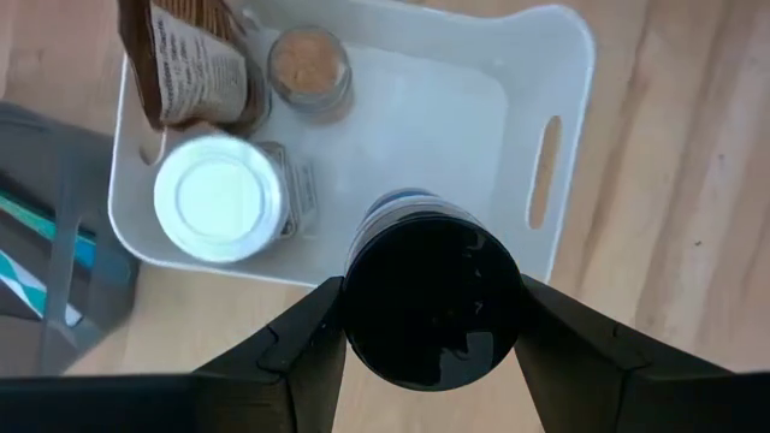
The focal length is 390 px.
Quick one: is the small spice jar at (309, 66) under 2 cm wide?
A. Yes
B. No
B
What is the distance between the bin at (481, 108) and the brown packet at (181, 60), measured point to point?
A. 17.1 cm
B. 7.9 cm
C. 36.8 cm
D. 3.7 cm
A
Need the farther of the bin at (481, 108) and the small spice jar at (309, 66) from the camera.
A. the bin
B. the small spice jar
A
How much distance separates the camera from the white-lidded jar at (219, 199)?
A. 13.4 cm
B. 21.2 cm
A
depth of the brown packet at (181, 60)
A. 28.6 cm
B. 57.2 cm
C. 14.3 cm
C
